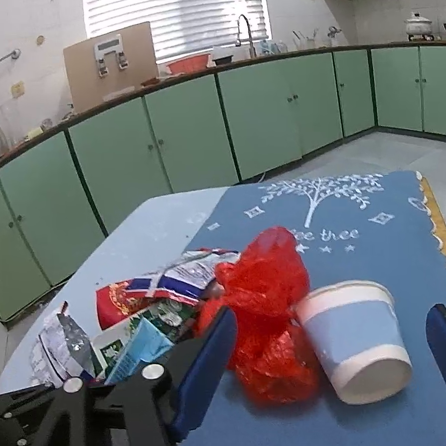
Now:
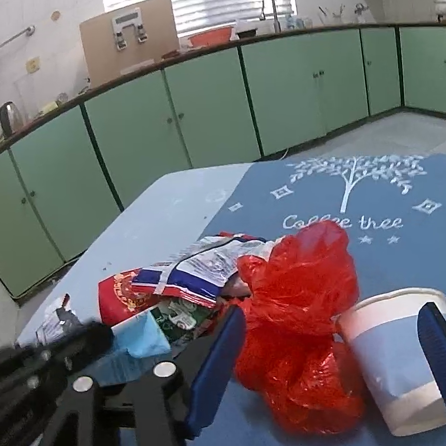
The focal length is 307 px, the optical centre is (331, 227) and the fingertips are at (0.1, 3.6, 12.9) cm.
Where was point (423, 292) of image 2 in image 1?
[365, 284]
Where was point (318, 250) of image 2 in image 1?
[273, 249]
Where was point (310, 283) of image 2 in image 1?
[267, 274]
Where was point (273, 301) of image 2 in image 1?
[240, 289]
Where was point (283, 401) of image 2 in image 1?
[250, 372]
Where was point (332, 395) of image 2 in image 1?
[289, 365]
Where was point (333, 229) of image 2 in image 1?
[284, 232]
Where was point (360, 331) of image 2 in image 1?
[311, 315]
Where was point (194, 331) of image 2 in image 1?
[179, 327]
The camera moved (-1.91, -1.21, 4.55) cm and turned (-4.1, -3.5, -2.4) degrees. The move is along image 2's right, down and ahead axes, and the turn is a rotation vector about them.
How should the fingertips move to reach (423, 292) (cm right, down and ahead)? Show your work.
Same point in image 1: (365, 284)
Lens distortion: too large to triangulate
Depth by eye ~ 17.9 cm
Right of the camera ~ 5.7 cm
Down from the camera ~ 4.0 cm
From the fingertips = (right, down, depth) - fingertips = (5.7, 4.0, 17.9) - (0.1, 3.6, 12.9) = (5.6, 0.4, 5.0) cm
Between the fingers? no
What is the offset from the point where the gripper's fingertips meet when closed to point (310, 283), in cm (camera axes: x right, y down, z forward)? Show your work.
Same point in image 1: (267, 274)
Lens distortion: small
Corrected for the turn = (267, 274) rotated by (4.1, 3.5, 2.4) degrees = (285, 249)
Shift in y = 249 - 283 = -34 px
Pixels from centre = 249 - 227 = 22 px
Depth = (focal length * move down - pixels from centre * move ahead) / shift = (307 * (-1.21) - 22 * 4.55) / (-34) = (-371.47 - 100.1) / (-34) = -471.57 / (-34) = 13.9 cm
Right of the camera = (x - centre x) * depth / focal length = (310 - 331) * 13.9 / 307 = -1.0 cm
Down from the camera = (y - centre y) * depth / focal length = (283 - 227) * 13.9 / 307 = 2.5 cm
From the fingertips = (right, down, depth) - fingertips = (-1.0, 2.5, 13.9) - (0.1, 3.6, 12.9) = (-1.1, -1.1, 1.0) cm
Between the fingers? maybe
